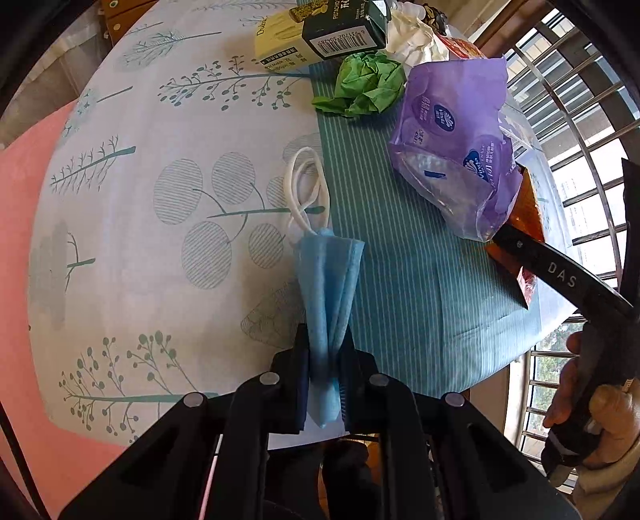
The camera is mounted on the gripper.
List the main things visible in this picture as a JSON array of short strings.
["face mask", "purple plastic packet", "crumpled green item", "yellow and black box with a barcode", "patterned tablecloth", "black gripper", "hand", "window with bars"]
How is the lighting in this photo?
Bright daylight from the window
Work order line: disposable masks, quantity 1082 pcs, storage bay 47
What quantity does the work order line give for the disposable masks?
1082 pcs
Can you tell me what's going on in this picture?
A black gripper is at a light blue face mask on a table with a leaf-patterned cloth, with a purple packet, a crumpled green item and a box farther back.
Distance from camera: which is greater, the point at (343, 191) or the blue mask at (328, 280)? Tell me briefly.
The point at (343, 191) is farther.
